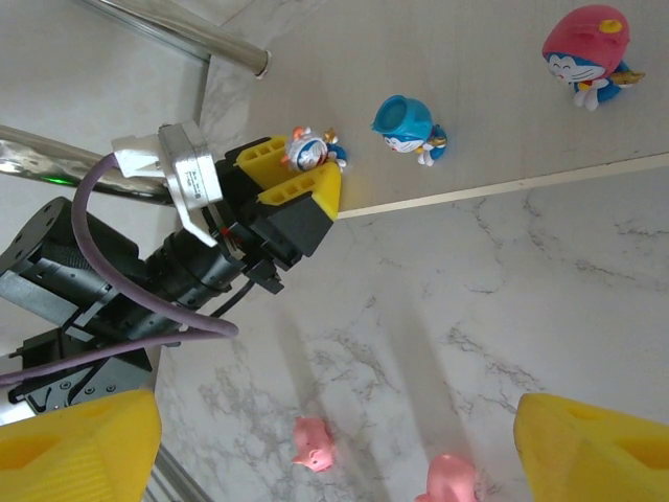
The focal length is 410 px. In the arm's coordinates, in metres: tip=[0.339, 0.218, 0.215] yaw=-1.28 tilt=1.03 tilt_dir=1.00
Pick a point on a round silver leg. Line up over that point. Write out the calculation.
Round silver leg: pixel (214, 39)
Where the gripper would land: (606, 390)
Gap right in the picture ≈ -0.242 m
Gap up in the picture ≈ 0.316 m
Picture right, in the arm's axes = (cos(yaw), sin(yaw)) = (cos(-1.28), sin(-1.28)) = (0.287, -0.958)
Picture up, in the arm's axes = (-sin(yaw), cos(yaw)) = (0.958, 0.287)
Move = gap right × picture right + gap up × picture up = -0.242 × (0.287, -0.958) + 0.316 × (0.958, 0.287) = (0.233, 0.323) m
Target = tip + move = (0.339, 0.218) + (0.233, 0.323) = (0.572, 0.541) m
Distance to move = √(0.233² + 0.323²) = 0.398 m
Lined up before moving (within 0.02 m)? 0.398 ≥ 0.02, so no
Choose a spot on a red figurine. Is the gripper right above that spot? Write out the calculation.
Red figurine: pixel (587, 43)
Where the gripper would land: (606, 390)
Gap right in the picture ≈ 0.044 m (measured parallel to the ground, though from here the point appears left of the landing spot)
Gap up in the picture ≈ 0.129 m
Picture right, in the arm's axes = (cos(yaw), sin(yaw)) = (cos(-1.28), sin(-1.28)) = (0.287, -0.958)
Picture up, in the arm's axes = (-sin(yaw), cos(yaw)) = (0.958, 0.287)
Move = gap right × picture right + gap up × picture up = 0.044 × (0.287, -0.958) + 0.129 × (0.958, 0.287) = (0.136, -0.005) m
Target = tip + move = (0.339, 0.218) + (0.136, -0.005) = (0.475, 0.213) m
Distance to move = √(0.136² + (-0.005)²) = 0.136 m
Lined up (within 0.02 m)? 0.136 ≥ 0.02, so no
